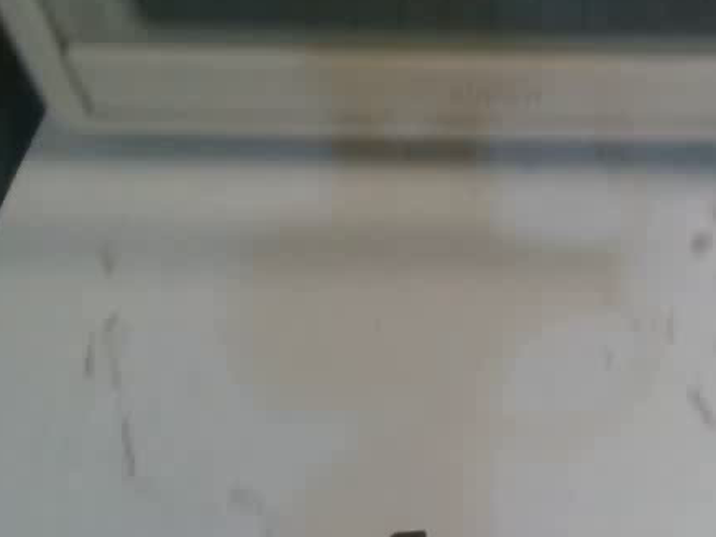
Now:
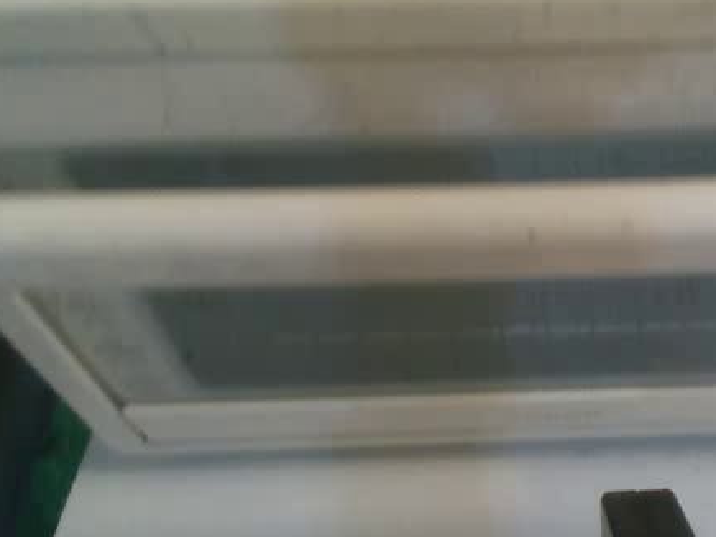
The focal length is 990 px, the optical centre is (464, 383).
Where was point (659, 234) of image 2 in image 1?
out of view
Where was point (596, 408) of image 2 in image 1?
[537, 85]
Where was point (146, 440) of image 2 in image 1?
[92, 106]
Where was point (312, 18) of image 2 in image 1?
out of view
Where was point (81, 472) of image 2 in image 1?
[27, 158]
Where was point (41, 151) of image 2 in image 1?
out of view
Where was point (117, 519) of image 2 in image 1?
[61, 202]
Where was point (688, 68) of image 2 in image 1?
out of view
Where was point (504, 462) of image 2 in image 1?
[449, 171]
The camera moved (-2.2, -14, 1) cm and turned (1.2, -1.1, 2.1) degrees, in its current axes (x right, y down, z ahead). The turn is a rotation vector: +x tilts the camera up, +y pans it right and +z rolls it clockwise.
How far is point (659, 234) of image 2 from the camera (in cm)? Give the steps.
Match in image 1: out of view, so can't triangulate
Depth ≈ 23.9 cm
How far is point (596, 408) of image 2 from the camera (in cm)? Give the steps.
Match in image 1: (537, 85)
Lens distortion: small
Corrected for the turn = (537, 85) rotated by (-1.2, 1.1, -2.1) degrees = (545, 104)
Parallax in y = 104 - 408 = -304 px
Pixels from centre = 104 - 383 = -279 px
Depth = (focal length · move down - pixels from centre · move ahead) / parallax = (990 · (-14) - (-279) · 1) / (-304) = (-13860 - (-279)) / (-304) = -13581 / (-304) = 44.7 cm
